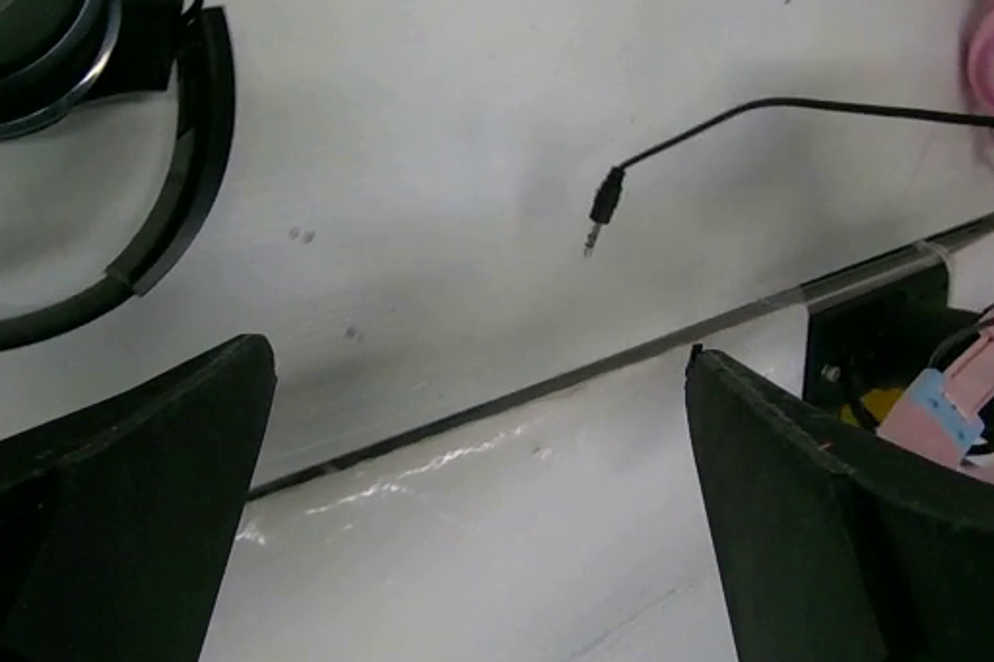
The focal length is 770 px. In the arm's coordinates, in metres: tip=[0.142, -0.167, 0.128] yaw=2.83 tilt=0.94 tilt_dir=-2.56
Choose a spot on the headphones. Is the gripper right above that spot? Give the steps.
Headphones: at (26, 20)
Where the gripper would land: (235, 263)
Offset right in the picture ≈ -0.061 m
Offset up in the picture ≈ 0.064 m
Picture right, in the arm's axes = (cos(yaw), sin(yaw)) = (cos(2.83), sin(2.83)) = (-0.952, 0.307)
Picture up, in the arm's axes = (-sin(yaw), cos(yaw)) = (-0.307, -0.952)
Move = offset right × picture right + offset up × picture up = -0.061 × (-0.952, 0.307) + 0.064 × (-0.307, -0.952) = (0.038, -0.080) m
Goal = tip + move = (0.142, -0.167) + (0.038, -0.080) = (0.180, -0.247) m
Length of the move = √(0.038² + (-0.080)²) = 0.089 m
Lined up (within 0.02 m)? 0.089 ≥ 0.02, so no
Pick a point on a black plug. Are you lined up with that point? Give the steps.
Black plug: at (612, 187)
Where the gripper would land: (235, 263)
Offset right in the picture ≈ 0.172 m
Offset up in the picture ≈ 0.015 m
Picture right, in the arm's axes = (cos(yaw), sin(yaw)) = (cos(2.83), sin(2.83)) = (-0.952, 0.307)
Picture up, in the arm's axes = (-sin(yaw), cos(yaw)) = (-0.307, -0.952)
Move = offset right × picture right + offset up × picture up = 0.172 × (-0.952, 0.307) + 0.015 × (-0.307, -0.952) = (-0.168, 0.039) m
Goal = tip + move = (0.142, -0.167) + (-0.168, 0.039) = (-0.026, -0.128) m
Length of the move = √((-0.168)² + 0.039²) = 0.172 m
Lined up (within 0.02 m)? 0.172 ≥ 0.02, so no
